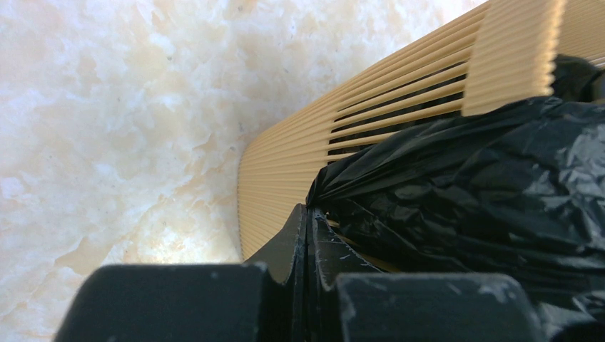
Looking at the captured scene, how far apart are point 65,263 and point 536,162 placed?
1.105ft

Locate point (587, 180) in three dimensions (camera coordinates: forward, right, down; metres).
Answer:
(0.089, 0.082, 0.003)

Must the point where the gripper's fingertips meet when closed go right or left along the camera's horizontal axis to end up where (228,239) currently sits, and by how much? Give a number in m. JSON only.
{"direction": "left", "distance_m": 0.085}

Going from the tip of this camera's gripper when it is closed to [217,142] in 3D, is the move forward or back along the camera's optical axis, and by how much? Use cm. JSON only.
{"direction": "forward", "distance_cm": 18.0}

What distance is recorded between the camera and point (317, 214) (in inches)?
4.98

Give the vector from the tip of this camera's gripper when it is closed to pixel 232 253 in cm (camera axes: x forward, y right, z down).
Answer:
(18.5, -8.1, 7.0)

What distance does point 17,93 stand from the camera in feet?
0.821

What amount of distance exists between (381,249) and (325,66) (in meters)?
0.320

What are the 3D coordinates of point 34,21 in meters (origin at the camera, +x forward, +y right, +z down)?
(0.257, -0.230, -0.126)

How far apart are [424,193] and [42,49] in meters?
0.325

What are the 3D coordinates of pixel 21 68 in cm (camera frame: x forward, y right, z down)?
(25.2, -23.6, -8.5)

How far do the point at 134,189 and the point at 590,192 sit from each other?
0.318 meters

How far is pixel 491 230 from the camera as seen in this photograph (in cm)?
9.7

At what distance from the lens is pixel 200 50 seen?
1.059 feet

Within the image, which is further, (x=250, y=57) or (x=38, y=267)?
(x=250, y=57)

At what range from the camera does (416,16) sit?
1.591 ft

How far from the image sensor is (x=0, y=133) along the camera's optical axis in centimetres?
24.5

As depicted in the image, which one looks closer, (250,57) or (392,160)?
(392,160)

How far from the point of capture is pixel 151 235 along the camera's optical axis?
0.972 ft

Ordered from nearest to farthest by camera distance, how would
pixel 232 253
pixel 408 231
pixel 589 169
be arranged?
1. pixel 589 169
2. pixel 408 231
3. pixel 232 253

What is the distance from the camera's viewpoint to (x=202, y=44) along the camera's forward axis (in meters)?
0.323

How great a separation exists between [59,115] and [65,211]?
8.4 cm

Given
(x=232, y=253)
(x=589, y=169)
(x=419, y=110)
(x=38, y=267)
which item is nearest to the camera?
(x=589, y=169)

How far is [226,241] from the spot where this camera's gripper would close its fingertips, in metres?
0.210

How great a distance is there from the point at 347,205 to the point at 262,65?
0.884 ft

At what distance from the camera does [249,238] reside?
1.020ft
